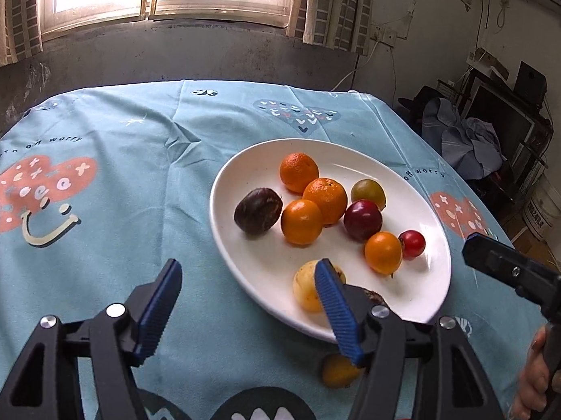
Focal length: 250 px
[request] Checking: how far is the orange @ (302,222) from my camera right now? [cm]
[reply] 20.4 cm
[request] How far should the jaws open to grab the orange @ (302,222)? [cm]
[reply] 3.7 cm
